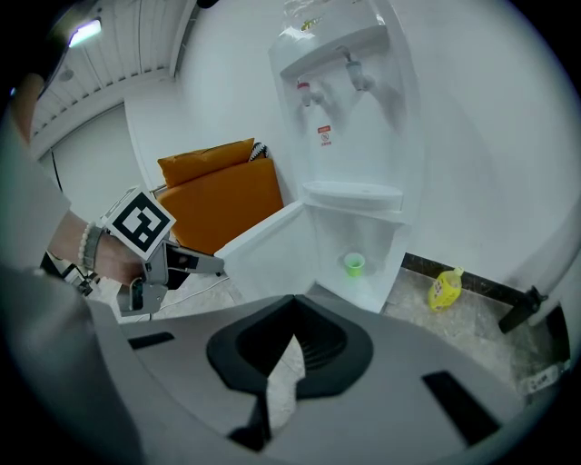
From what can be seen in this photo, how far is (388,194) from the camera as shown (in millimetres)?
207

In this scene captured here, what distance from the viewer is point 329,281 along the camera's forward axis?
535mm

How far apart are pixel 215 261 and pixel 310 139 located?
33.6cm

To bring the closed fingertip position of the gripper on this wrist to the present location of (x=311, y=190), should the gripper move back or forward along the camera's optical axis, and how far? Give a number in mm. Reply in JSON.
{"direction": "forward", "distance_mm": 207}

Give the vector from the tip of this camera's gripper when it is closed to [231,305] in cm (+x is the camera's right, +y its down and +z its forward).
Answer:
(-28.8, 30.9, 46.0)

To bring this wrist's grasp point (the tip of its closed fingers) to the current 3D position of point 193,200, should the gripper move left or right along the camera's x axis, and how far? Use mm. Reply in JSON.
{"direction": "left", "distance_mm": 469}

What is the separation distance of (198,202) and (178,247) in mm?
549

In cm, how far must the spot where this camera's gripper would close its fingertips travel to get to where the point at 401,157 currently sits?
26.7

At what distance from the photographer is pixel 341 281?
0.512m

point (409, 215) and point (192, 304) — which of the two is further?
point (192, 304)

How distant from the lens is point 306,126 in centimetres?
28.6

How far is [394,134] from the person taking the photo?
176 mm

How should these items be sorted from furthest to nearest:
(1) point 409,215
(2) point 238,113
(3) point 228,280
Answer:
(2) point 238,113 > (3) point 228,280 > (1) point 409,215

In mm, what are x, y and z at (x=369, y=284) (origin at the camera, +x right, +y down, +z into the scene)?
(284, 210, 458)

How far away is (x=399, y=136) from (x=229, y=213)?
766 millimetres

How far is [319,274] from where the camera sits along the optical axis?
22.52 inches

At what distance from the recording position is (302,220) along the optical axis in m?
0.422

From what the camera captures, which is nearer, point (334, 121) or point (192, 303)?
point (334, 121)

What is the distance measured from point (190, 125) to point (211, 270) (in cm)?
289.0

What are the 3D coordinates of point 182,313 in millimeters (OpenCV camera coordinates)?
(-591, 450, 539)

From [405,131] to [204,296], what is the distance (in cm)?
97.0

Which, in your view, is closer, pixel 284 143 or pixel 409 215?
pixel 409 215

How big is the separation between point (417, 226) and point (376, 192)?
396 millimetres

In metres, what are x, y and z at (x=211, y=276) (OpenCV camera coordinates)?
(-0.503, 0.294, 0.751)

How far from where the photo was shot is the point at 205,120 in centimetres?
119.9

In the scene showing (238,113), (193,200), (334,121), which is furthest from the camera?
(238,113)

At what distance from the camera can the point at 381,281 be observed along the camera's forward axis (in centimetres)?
36.5
